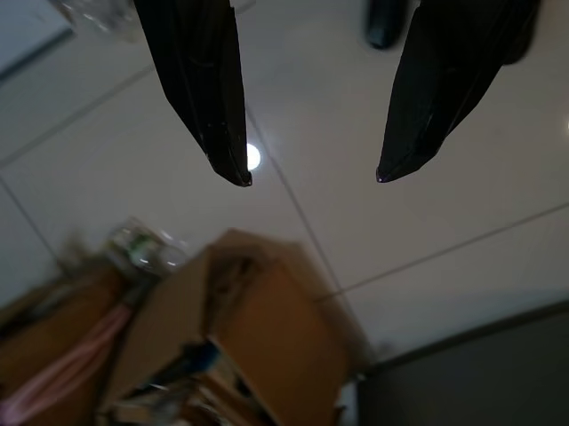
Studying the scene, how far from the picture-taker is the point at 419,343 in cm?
85.0

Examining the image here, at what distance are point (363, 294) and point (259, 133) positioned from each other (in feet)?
1.427

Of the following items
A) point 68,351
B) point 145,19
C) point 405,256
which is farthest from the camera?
point 405,256

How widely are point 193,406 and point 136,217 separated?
520mm

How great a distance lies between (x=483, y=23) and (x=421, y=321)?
2.861 ft

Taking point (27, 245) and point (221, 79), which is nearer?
point (221, 79)

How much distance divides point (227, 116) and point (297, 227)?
70.9 centimetres

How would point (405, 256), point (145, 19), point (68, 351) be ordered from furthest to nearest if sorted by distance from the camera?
point (405, 256)
point (68, 351)
point (145, 19)

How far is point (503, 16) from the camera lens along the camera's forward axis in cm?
6.2

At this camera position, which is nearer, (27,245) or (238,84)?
(238,84)

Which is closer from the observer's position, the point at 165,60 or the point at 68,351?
the point at 165,60

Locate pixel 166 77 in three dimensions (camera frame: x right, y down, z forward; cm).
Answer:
(-2.3, -2.8, 6.9)

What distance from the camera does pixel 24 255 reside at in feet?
2.908

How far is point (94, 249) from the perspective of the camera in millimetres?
863

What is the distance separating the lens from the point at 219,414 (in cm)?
44.7

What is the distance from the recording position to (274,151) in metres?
0.728

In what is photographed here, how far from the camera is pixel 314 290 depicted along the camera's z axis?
830mm

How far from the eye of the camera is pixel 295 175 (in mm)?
741

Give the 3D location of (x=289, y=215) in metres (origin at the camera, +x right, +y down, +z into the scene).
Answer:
(0.010, -0.009, 0.775)

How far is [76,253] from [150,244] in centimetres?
21.3

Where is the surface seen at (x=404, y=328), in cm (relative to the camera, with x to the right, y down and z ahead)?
(28.6, 26.3, 84.4)

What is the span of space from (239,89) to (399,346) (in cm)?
89.0

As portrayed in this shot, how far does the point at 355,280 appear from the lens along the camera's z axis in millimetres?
816
